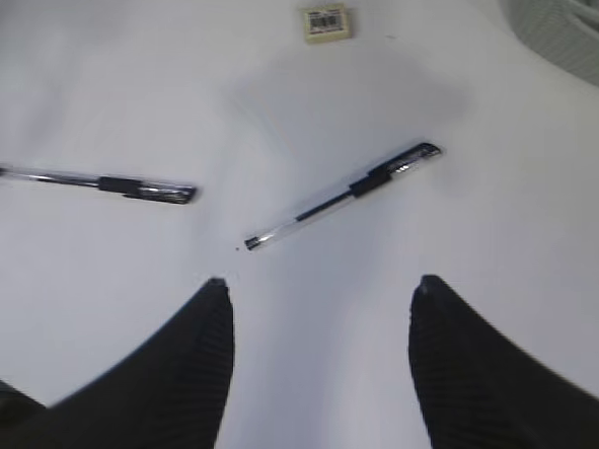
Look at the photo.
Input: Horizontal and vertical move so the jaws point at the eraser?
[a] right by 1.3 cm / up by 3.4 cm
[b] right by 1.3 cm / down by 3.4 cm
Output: [a] right by 1.3 cm / up by 3.4 cm
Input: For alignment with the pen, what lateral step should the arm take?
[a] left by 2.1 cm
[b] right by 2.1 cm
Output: [b] right by 2.1 cm
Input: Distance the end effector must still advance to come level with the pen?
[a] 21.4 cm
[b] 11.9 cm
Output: [a] 21.4 cm
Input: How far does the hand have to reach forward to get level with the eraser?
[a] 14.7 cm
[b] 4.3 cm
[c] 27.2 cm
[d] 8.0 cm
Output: [c] 27.2 cm
